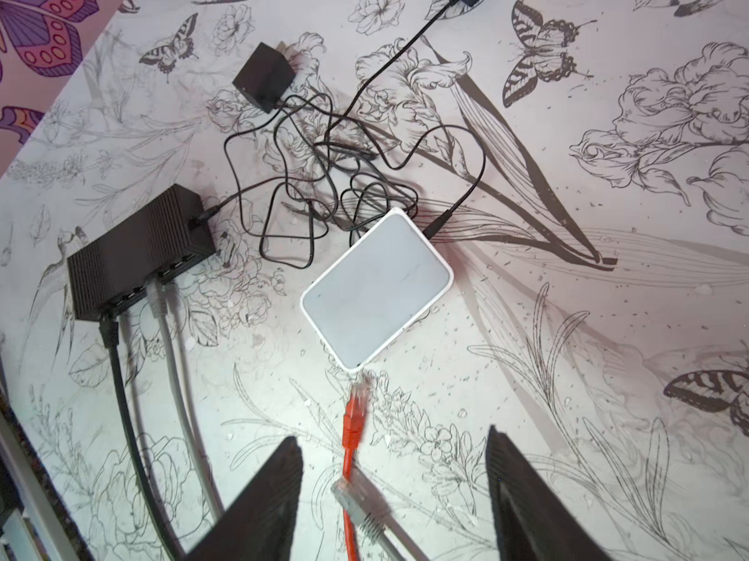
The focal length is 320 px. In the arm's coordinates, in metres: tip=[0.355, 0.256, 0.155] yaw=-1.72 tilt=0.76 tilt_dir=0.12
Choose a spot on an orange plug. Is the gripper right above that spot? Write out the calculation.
Orange plug: pixel (357, 406)
Where the gripper would land: (437, 399)
Gap right in the picture ≈ -0.058 m
Gap up in the picture ≈ -0.004 m
Picture right, in the arm's axes = (cos(yaw), sin(yaw)) = (cos(-1.72), sin(-1.72)) = (-0.149, -0.989)
Picture up, in the arm's axes = (-sin(yaw), cos(yaw)) = (0.989, -0.149)
Move = gap right * picture right + gap up * picture up = -0.058 * (-0.149, -0.989) + (-0.004) * (0.989, -0.149) = (0.005, 0.058) m
Target = tip + move = (0.355, 0.256) + (0.005, 0.058) = (0.360, 0.314) m
Length of the move = sqrt(0.005^2 + 0.058^2) = 0.058 m
Lined up (within 0.02 m)? 0.058 >= 0.02, so no
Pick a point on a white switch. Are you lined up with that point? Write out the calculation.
White switch: pixel (376, 286)
Where the gripper would land: (437, 399)
Gap right in the picture ≈ -0.040 m
Gap up in the picture ≈ 0.076 m
Picture right, in the arm's axes = (cos(yaw), sin(yaw)) = (cos(-1.72), sin(-1.72)) = (-0.149, -0.989)
Picture up, in the arm's axes = (-sin(yaw), cos(yaw)) = (0.989, -0.149)
Move = gap right * picture right + gap up * picture up = -0.040 * (-0.149, -0.989) + 0.076 * (0.989, -0.149) = (0.081, 0.028) m
Target = tip + move = (0.355, 0.256) + (0.081, 0.028) = (0.436, 0.284) m
Length of the move = sqrt(0.081^2 + 0.028^2) = 0.086 m
Lined up (within 0.02 m)? 0.086 >= 0.02, so no
